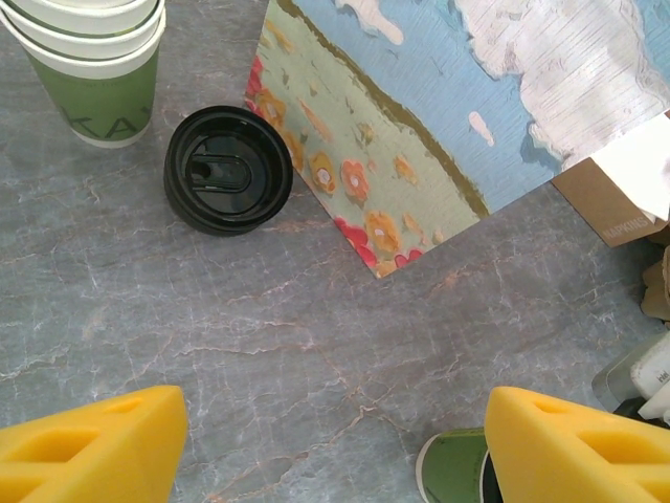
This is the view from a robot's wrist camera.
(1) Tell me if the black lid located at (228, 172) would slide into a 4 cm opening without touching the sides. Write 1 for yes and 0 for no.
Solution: 0
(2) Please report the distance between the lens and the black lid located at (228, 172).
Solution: 30.6 cm.
